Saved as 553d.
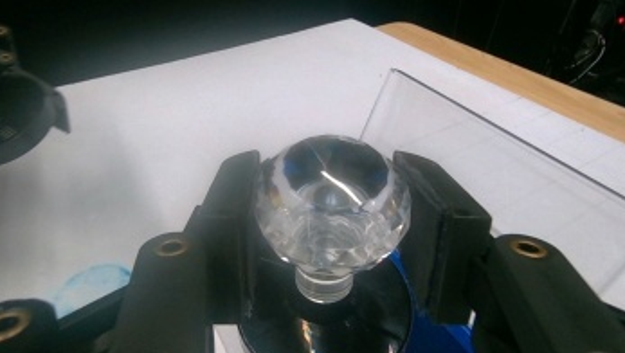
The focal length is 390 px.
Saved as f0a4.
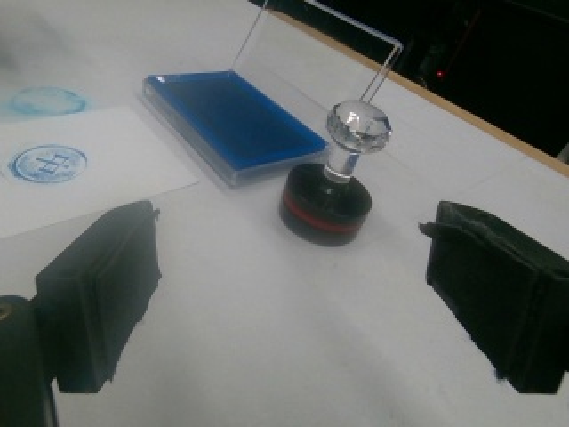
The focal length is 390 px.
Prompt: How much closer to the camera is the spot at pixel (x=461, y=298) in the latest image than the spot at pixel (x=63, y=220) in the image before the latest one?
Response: 16.7 centimeters

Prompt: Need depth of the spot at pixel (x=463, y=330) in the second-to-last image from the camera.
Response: 17.9 centimeters

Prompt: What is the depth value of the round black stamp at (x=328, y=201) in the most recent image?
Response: 21.7 centimeters

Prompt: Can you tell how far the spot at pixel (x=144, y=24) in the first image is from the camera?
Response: 99.7 centimeters

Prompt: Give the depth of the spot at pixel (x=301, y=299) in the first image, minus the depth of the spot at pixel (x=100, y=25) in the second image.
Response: -31.6 centimeters

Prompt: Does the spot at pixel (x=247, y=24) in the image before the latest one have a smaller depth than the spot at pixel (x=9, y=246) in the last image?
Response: no

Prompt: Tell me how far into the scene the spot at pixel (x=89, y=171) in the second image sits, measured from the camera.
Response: 22.4 centimeters

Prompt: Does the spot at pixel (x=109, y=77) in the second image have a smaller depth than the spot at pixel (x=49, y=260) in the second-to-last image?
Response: no

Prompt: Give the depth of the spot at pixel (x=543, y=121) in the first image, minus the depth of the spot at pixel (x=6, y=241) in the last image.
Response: 17.5 centimeters

